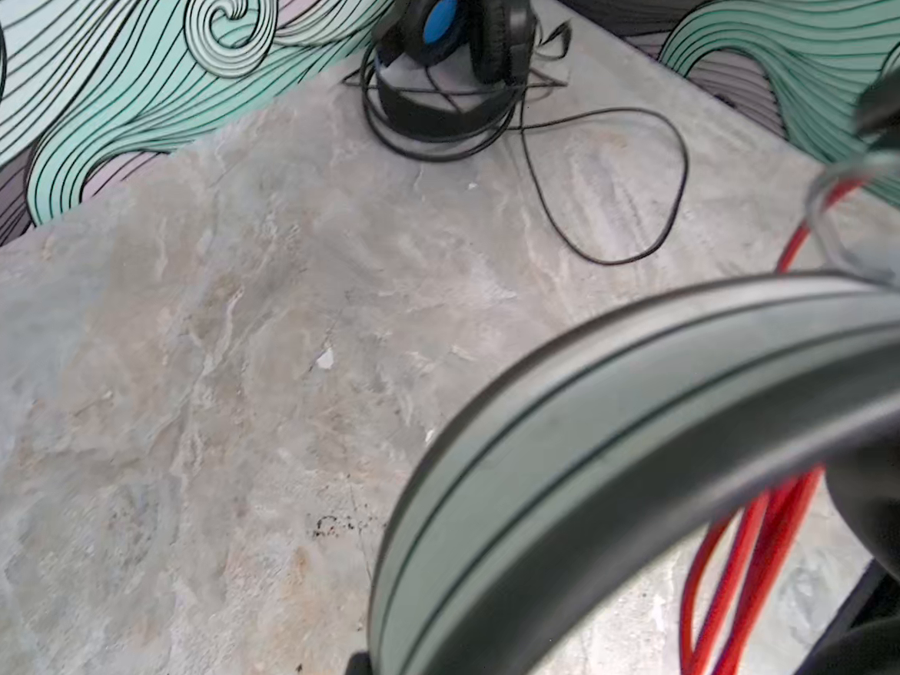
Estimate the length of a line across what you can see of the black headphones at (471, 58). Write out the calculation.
True size ≈ 18.1 cm
Edges: (374, 29), (528, 76)
Apparent size = √((528 - 374)² + (76 - 29)²) = 161 px
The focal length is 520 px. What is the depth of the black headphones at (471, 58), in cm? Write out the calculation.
Depth = focal length · true size / apparent size = 520 · 18.1 / 161 = 58.5 cm
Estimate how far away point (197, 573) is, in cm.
38.7
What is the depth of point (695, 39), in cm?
66.9
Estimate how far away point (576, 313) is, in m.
0.486
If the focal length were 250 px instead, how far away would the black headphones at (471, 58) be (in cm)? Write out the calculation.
Depth = focal length · true size / apparent size = 250 · 18.1 / 161 = 28.1 cm
